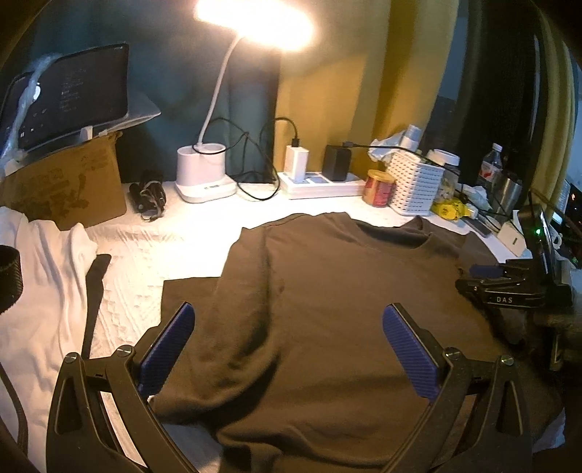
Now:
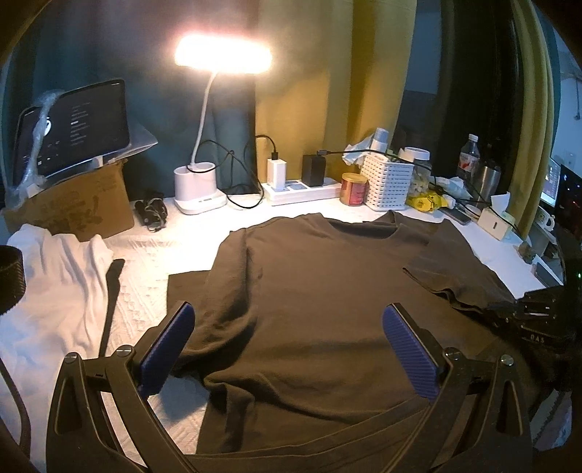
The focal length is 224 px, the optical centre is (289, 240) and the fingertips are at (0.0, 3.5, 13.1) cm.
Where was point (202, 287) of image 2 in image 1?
[208, 300]
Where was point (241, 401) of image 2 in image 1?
[268, 460]
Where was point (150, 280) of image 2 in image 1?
[141, 285]
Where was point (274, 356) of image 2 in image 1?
[304, 398]
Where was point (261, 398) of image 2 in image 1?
[290, 451]
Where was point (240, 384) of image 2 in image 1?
[266, 440]
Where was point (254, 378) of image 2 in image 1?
[283, 433]
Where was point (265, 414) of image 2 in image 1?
[294, 467]
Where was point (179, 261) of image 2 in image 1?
[179, 261]
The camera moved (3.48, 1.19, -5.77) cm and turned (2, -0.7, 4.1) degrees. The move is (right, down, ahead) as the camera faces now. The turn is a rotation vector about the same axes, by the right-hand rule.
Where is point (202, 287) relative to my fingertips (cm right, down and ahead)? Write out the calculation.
Same point in image 1: (208, 300)
Lens distortion: small
Corrected for the turn = (208, 300) rotated by (-2, 0.7, -4.1) degrees = (215, 314)
Shift in y = 314 − 287 = 27 px
Pixels from centre = 314 − 240 = 74 px
Depth = (focal length × move down − pixels from centre × move ahead) ÷ shift = (224 × 1.19 − 74 × (-5.77)) ÷ 27 = (266.56 − (-426.98)) ÷ 27 = 693.54 ÷ 27 = 25.7 cm
Right of the camera ≈ -10.7 cm
Down from the camera ≈ 5.8 cm
Offset = (right, down, depth) − fingertips = (-10.7, 5.8, 25.7) − (0.0, 3.5, 13.1) = (-10.7, 2.3, 12.6) cm
Between the fingers? no
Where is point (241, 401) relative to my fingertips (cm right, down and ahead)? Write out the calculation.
Same point in image 1: (268, 460)
Lens distortion: too large to triangulate
Depth by eye ≈ 14.0 cm
Right of the camera ≈ -3.8 cm
Down from the camera ≈ 12.6 cm
Offset = (right, down, depth) − fingertips = (-3.8, 12.6, 14.0) − (0.0, 3.5, 13.1) = (-3.8, 9.1, 0.9) cm
Between the fingers? no
